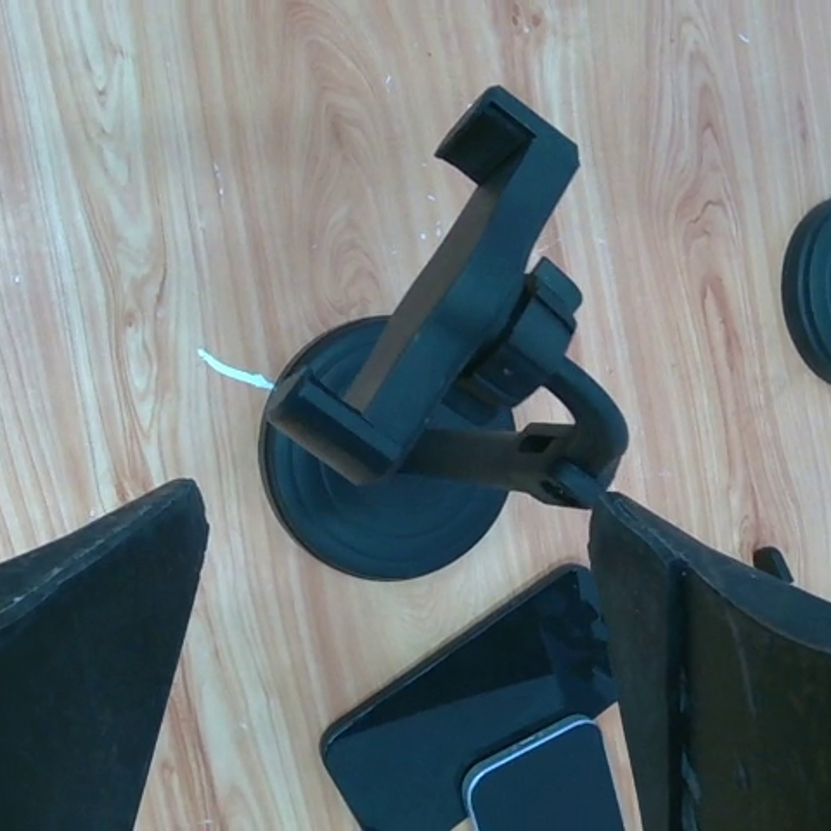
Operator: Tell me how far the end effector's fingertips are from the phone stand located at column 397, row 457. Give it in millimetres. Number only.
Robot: 25
